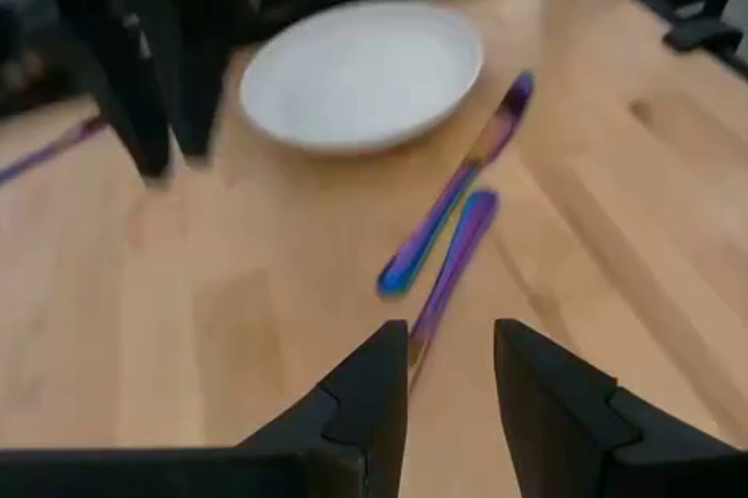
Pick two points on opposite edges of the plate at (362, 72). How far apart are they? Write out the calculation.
Physical size ≈ 19.3 cm
Edge pixels: (241, 101), (484, 52)
Apparent size = √((484 − 241)² + (101 − 52)²) = 248 px
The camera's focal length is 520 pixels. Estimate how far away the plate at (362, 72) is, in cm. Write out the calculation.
Depth = focal length × physical size ÷ apparent size = 520 × 19.3 ÷ 248 = 40.5 cm
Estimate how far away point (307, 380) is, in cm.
27.8
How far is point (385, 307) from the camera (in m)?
0.30
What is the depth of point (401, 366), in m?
0.08
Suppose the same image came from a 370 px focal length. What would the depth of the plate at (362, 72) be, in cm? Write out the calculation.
Depth = focal length × physical size ÷ apparent size = 370 × 19.3 ÷ 248 = 28.8 cm
